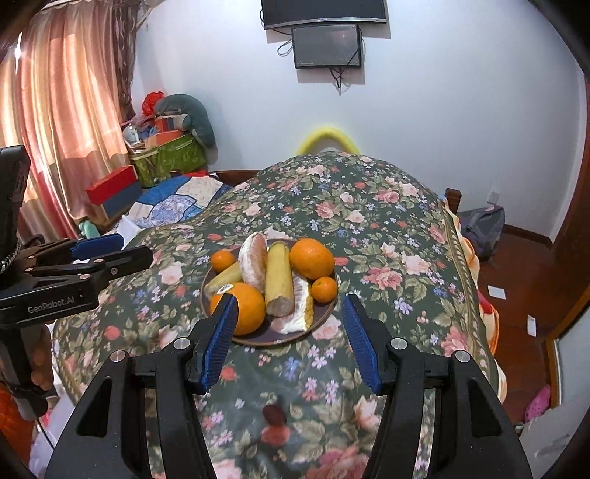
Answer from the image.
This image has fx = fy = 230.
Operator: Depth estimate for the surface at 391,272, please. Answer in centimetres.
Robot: Its depth is about 34.1 cm.
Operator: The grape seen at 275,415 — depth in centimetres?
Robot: Roughly 17.9 cm.
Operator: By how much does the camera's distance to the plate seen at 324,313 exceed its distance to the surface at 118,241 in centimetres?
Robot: 9.1 cm.
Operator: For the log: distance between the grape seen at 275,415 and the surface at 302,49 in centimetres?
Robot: They're about 151.6 cm apart.
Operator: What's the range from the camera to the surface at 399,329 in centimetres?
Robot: Roughly 25.8 cm from the viewpoint.
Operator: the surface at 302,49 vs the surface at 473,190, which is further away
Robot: The surface at 473,190, by depth.
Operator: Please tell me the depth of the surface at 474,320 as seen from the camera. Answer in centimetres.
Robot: It's roughly 25.8 cm from the lens.
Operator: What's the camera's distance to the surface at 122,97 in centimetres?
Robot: That's 128.0 cm.
